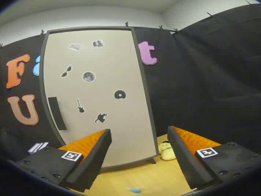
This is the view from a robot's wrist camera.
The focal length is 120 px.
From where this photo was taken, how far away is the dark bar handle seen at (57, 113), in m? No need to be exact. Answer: It's roughly 0.34m from the lens.
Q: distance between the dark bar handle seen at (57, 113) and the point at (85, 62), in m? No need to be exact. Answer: My estimate is 0.22m.
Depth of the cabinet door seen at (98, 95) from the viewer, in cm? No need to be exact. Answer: It's roughly 41cm from the lens.
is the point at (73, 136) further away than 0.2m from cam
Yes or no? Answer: Yes.
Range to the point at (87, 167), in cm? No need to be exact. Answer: It's about 8cm away.
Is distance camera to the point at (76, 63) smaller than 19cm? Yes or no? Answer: No.
